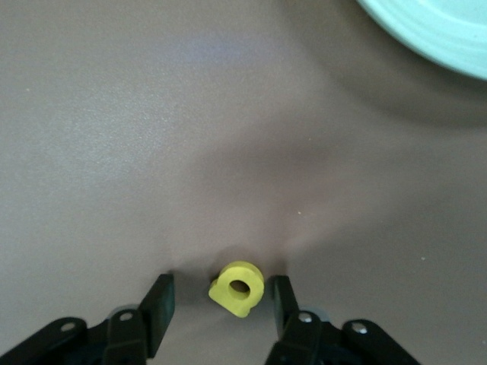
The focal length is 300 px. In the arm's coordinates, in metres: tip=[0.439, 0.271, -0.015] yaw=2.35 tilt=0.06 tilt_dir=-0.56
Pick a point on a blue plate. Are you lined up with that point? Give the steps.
Blue plate: pixel (445, 30)
Spot straight below the gripper: (226, 290)
Offset right in the image ≈ 0.098 m
Offset up in the image ≈ 0.127 m
Image right, in the arm's axes = (cos(yaw), sin(yaw)) = (cos(2.35), sin(2.35)) = (-0.703, 0.711)
Image up, in the arm's axes = (-sin(yaw), cos(yaw)) = (-0.711, -0.703)
Move = offset right * image right + offset up * image up = 0.098 * (-0.703, 0.711) + 0.127 * (-0.711, -0.703) = (-0.159, -0.020) m
Goal = tip + move = (0.439, 0.271) + (-0.159, -0.020) = (0.280, 0.251) m
Distance to move = sqrt((-0.159)^2 + (-0.020)^2) = 0.160 m
Lined up (within 0.02 m)? 0.160 >= 0.02, so no
